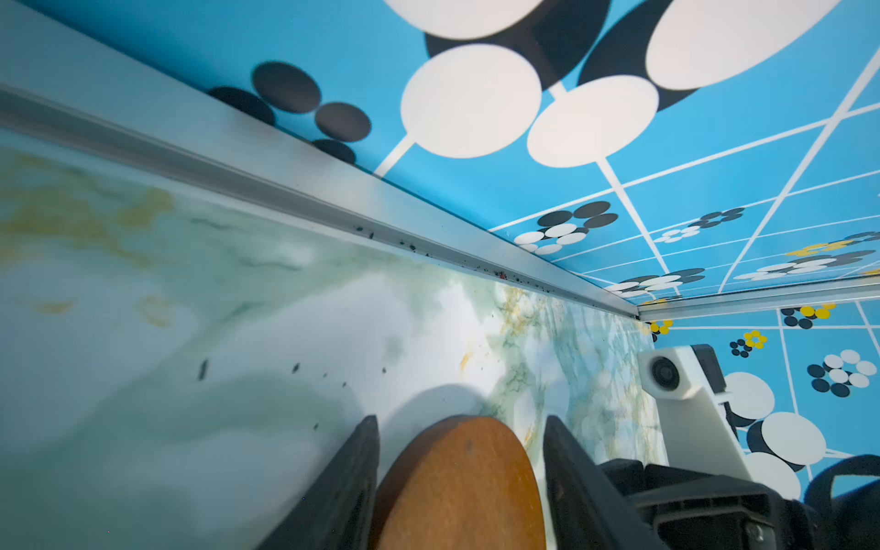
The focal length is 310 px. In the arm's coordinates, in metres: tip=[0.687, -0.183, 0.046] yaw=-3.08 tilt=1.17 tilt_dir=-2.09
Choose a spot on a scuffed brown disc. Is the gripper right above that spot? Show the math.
Scuffed brown disc: pixel (456, 497)
Going straight down, the gripper lands at: (400, 429)
Offset right in the image ≈ 0.016 m
Offset up in the image ≈ -0.020 m
Image right, in the arm's axes = (cos(yaw), sin(yaw)) = (cos(-3.08), sin(-3.08)) = (-0.998, -0.062)
Image up, in the arm's axes = (-sin(yaw), cos(yaw)) = (0.062, -0.998)
Move = offset right · image right + offset up · image up = 0.016 · (-0.998, -0.062) + (-0.020) · (0.062, -0.998) = (-0.017, 0.019) m
New position = tip + move = (0.687, -0.183) + (-0.017, 0.019) = (0.670, -0.164) m
Distance to move = √((-0.017)² + 0.019²) = 0.025 m
Lined up (within 0.02 m)? 0.025 ≥ 0.02, so no
